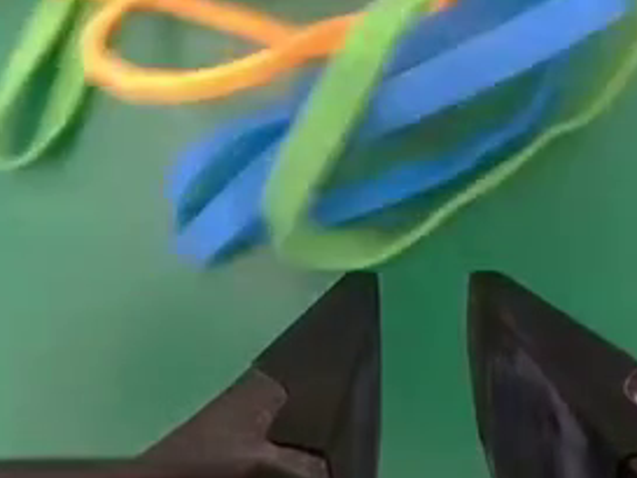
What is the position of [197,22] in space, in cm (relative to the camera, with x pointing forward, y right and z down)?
(12.5, -2.0, -3.7)

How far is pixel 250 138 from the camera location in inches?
4.56

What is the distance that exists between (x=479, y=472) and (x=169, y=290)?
59 millimetres

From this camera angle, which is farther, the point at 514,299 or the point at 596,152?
the point at 596,152

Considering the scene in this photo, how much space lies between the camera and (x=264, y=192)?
0.102 m

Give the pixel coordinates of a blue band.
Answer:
[402,113]

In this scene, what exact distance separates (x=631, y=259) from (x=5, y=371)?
0.346 feet

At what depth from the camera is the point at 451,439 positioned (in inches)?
4.90

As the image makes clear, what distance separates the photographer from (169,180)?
0.418ft

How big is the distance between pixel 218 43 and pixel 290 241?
3.9 centimetres

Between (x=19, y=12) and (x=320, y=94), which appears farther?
(x=19, y=12)

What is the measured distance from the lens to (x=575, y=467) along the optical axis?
6.7 cm

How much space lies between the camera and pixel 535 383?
0.076 metres

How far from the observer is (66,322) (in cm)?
13.1

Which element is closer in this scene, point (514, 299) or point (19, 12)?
point (514, 299)

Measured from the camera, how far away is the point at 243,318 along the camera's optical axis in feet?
0.417

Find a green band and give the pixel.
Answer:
[463,78]

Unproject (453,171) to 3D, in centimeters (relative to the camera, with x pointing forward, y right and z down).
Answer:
(10.9, 2.0, -1.0)
